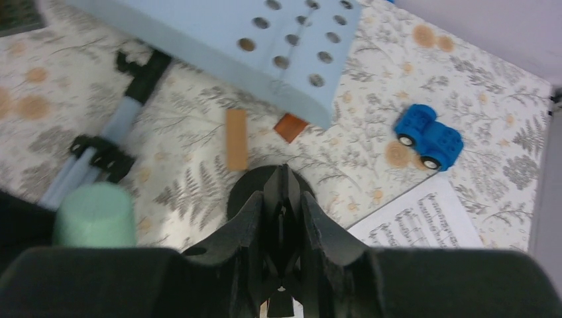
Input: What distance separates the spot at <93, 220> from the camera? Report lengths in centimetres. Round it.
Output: About 15 centimetres from the camera.
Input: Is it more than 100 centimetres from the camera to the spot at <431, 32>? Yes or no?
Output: No.
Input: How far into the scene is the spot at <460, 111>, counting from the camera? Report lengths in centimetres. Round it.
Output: It's about 44 centimetres away.
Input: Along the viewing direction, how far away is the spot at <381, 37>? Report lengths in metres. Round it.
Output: 0.43 metres.
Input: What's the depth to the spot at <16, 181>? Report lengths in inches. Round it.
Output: The camera is 12 inches from the spot at <16, 181>.
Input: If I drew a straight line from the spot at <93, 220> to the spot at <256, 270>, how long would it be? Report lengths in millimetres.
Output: My estimate is 101 millimetres.
